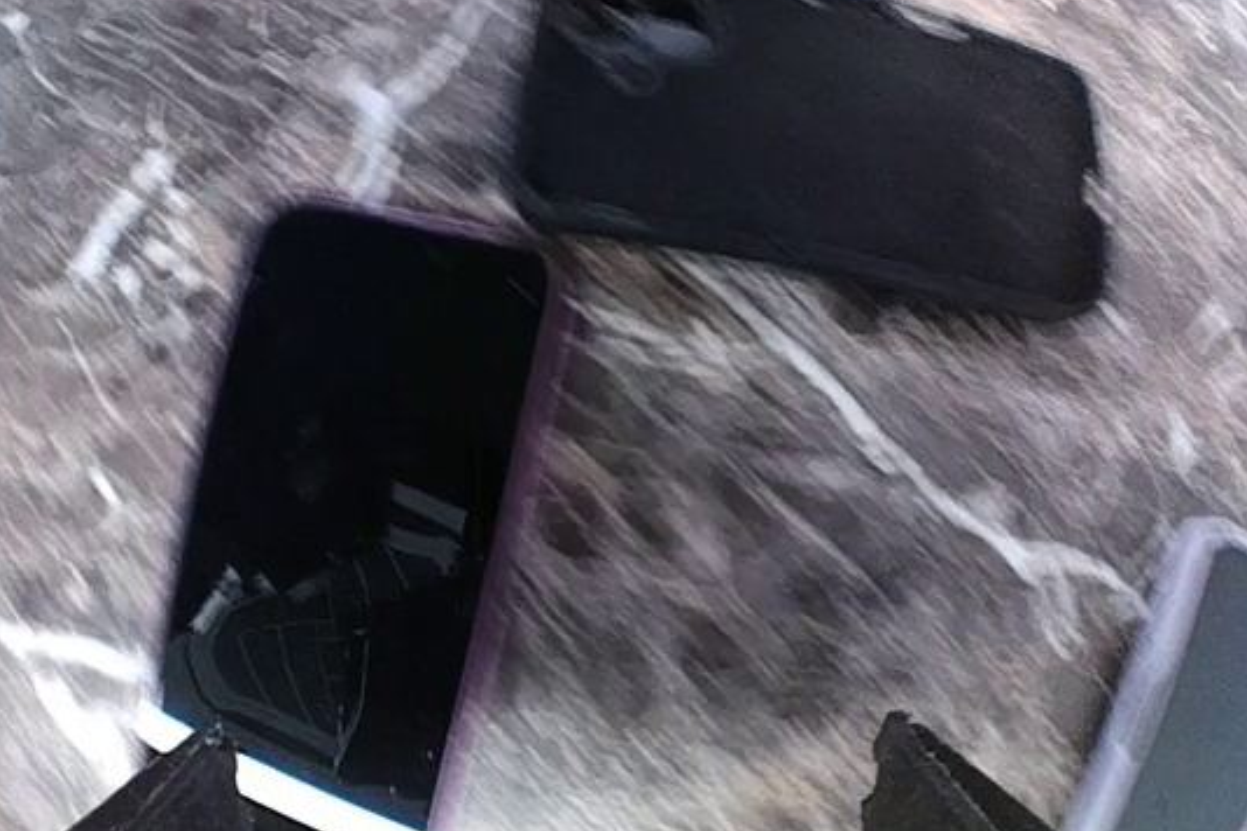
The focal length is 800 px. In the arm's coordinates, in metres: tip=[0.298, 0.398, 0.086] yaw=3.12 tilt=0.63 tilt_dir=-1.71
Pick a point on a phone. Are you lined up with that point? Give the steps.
Phone: pixel (393, 367)
Going straight down, the gripper lands at: (531, 678)
Gap right in the image ≈ -0.029 m
Gap up in the image ≈ 0.066 m
Image right, in the arm's axes = (cos(yaw), sin(yaw)) = (cos(3.12), sin(3.12)) = (-1.000, 0.022)
Image up, in the arm's axes = (-sin(yaw), cos(yaw)) = (-0.022, -1.000)
Move = gap right × image right + gap up × image up = -0.029 × (-1.000, 0.022) + 0.066 × (-0.022, -1.000) = (0.028, -0.067) m
Target = tip + move = (0.298, 0.398) + (0.028, -0.067) = (0.326, 0.331) m
Distance to move = √(0.028² + (-0.067)²) = 0.073 m
Lined up (within 0.02 m)? 0.073 ≥ 0.02, so no
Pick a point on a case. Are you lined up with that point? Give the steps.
Case: pixel (713, 106)
Going straight down, the gripper lands at: (531, 678)
Gap right in the image ≈ 0.040 m
Gap up in the image ≈ 0.124 m
Image right, in the arm's axes = (cos(yaw), sin(yaw)) = (cos(3.12), sin(3.12)) = (-1.000, 0.022)
Image up, in the arm's axes = (-sin(yaw), cos(yaw)) = (-0.022, -1.000)
Move = gap right × image right + gap up × image up = 0.040 × (-1.000, 0.022) + 0.124 × (-0.022, -1.000) = (-0.043, -0.123) m
Target = tip + move = (0.298, 0.398) + (-0.043, -0.123) = (0.255, 0.275) m
Distance to move = √((-0.043)² + (-0.123)²) = 0.130 m
Lined up (within 0.02 m)? 0.130 ≥ 0.02, so no
